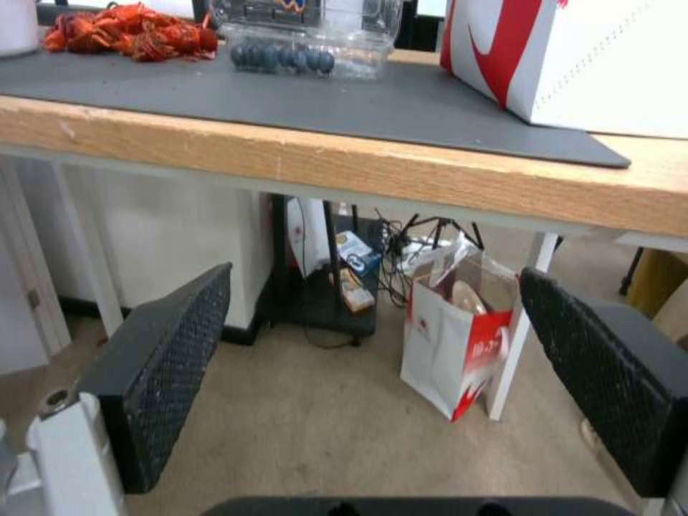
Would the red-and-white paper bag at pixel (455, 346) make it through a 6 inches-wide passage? No
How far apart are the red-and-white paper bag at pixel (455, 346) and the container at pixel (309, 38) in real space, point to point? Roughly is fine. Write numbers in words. Thirty inches
